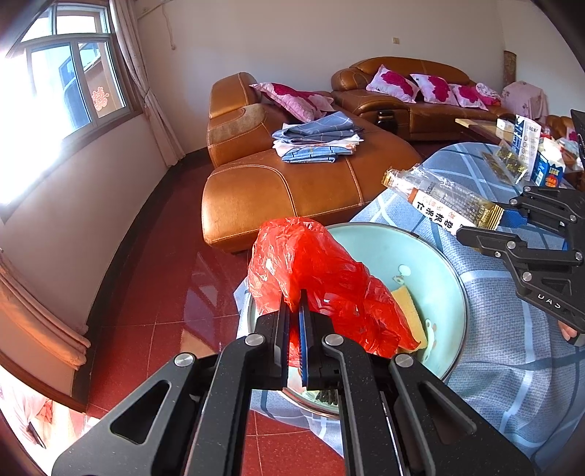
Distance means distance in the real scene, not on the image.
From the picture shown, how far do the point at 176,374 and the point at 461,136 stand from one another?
179.1cm

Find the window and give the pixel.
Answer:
[55, 110]

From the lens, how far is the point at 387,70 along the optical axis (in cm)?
167.2

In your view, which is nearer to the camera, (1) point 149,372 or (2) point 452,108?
(1) point 149,372

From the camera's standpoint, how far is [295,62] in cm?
188.5

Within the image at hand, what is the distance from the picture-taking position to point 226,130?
1.031 metres

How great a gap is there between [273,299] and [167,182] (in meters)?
2.403

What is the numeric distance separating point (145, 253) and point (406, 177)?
161.5 centimetres

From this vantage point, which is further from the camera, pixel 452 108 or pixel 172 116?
pixel 172 116

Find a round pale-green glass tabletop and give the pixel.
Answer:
(435, 264)

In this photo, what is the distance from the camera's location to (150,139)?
5.959 feet

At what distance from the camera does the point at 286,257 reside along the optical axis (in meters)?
0.118

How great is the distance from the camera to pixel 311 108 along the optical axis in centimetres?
129.4

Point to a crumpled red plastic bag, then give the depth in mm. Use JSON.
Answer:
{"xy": [318, 278], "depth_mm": 125}

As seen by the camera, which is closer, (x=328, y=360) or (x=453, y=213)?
(x=328, y=360)

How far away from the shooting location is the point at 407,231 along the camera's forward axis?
24.6cm

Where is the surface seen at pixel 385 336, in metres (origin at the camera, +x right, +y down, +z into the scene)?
(0.058, 0.060, 0.124)

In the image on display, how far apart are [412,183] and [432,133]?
2059 mm

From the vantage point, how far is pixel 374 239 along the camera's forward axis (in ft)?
0.888

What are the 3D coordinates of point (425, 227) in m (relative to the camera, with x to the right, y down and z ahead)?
(0.169, -0.016, 0.253)
